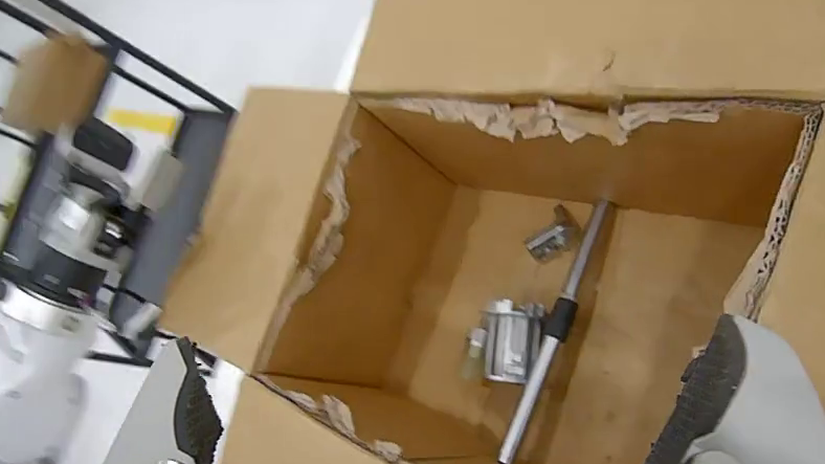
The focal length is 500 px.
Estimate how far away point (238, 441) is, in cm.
37.3
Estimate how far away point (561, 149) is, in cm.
34.2
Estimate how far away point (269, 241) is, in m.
0.390
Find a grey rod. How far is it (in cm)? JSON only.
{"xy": [535, 382], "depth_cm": 38.4}
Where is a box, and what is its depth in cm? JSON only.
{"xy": [61, 75], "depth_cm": 112.7}
